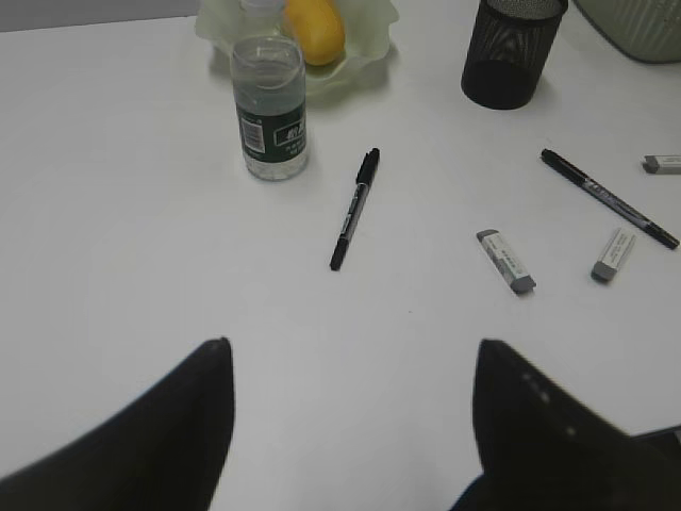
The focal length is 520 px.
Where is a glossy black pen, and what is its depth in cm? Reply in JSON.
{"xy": [367, 170], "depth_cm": 47.6}
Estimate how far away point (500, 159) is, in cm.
50.5
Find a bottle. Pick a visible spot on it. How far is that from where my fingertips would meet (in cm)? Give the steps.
Where the fingertips would meet: pixel (350, 376), depth ≈ 12.0 cm
Bottle: pixel (268, 64), depth ≈ 39.0 cm
Forward = object depth − fingertip depth = 39.0 − 12.0 = 27.0 cm
Right of the fingertips ≈ -5.6 cm
Down from the fingertips ≈ -16.1 cm
Distance = √(forward² + right² + down²) = √(27.0² + (-5.6)² + (-16.1)²) = 31.9 cm
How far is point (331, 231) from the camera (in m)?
0.445
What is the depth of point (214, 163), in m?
0.490
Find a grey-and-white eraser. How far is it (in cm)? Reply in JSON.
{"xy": [615, 252], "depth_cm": 42.5}
